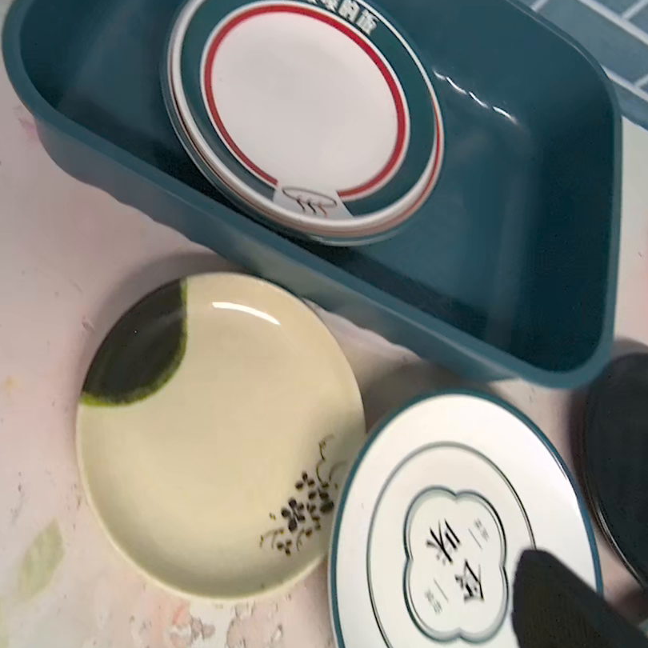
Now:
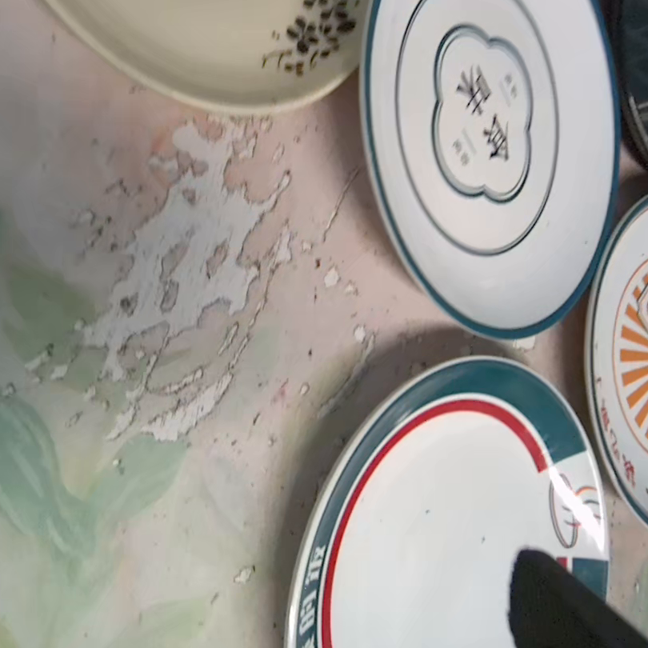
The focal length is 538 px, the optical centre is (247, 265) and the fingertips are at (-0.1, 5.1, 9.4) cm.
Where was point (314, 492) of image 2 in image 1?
out of view
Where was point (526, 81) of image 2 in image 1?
[497, 522]
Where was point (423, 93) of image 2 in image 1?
[394, 552]
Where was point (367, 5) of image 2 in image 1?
[340, 492]
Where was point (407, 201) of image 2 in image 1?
out of view
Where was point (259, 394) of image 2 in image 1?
out of view
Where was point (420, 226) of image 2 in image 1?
out of view
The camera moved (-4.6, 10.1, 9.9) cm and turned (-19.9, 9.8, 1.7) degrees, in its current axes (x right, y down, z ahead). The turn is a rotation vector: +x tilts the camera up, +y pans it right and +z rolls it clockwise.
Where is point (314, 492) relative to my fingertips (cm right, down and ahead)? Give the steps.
In image 1: out of view, so can't triangulate
Depth by eye ≈ 21.1 cm
Right of the camera ≈ 2.6 cm
Down from the camera ≈ 8.3 cm
Offset = (right, down, depth) - fingertips = (2.6, 8.3, 21.1) - (-0.1, 5.1, 9.4) = (2.7, 3.2, 11.7) cm
Between the fingers? no
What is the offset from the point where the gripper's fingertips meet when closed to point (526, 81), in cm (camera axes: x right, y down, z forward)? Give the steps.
In image 1: (497, 522)
Lens distortion: small, but non-square pixels can throw off triangulation
Depth by eye ≈ 26.2 cm
Right of the camera ≈ 13.7 cm
Down from the camera ≈ -8.4 cm
Offset = (right, down, depth) - fingertips = (13.7, -8.4, 26.2) - (-0.1, 5.1, 9.4) = (13.8, -13.5, 16.8) cm
Between the fingers? no
